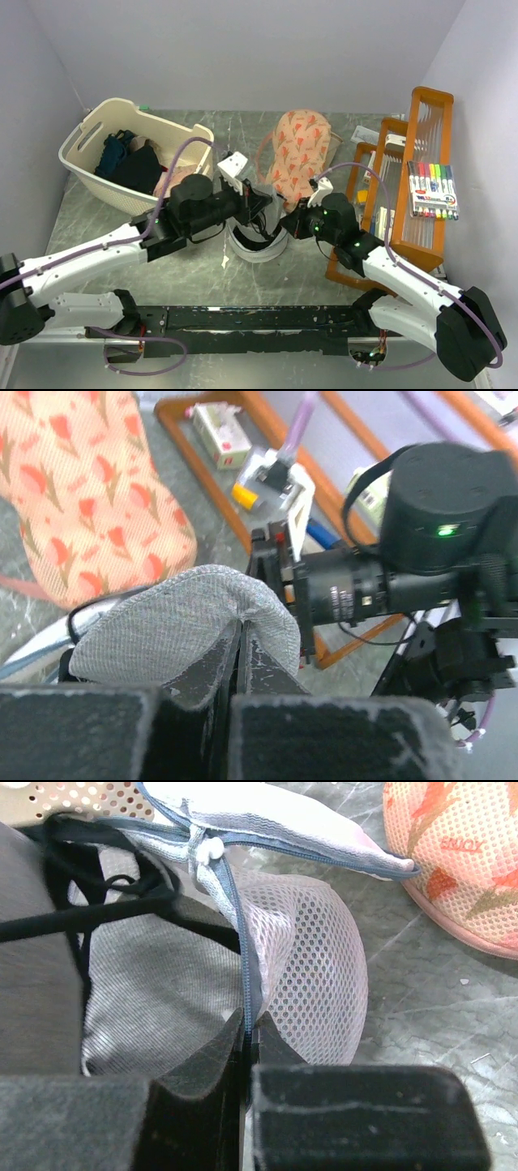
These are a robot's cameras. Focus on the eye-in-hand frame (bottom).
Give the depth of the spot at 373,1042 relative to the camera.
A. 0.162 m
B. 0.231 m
B.

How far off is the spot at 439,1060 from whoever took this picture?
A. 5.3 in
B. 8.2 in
B.

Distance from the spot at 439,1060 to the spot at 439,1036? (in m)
0.014 m

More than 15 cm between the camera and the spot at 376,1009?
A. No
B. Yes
B.

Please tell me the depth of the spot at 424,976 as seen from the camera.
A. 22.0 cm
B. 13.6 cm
A.

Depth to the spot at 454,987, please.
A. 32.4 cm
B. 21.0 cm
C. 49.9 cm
B.

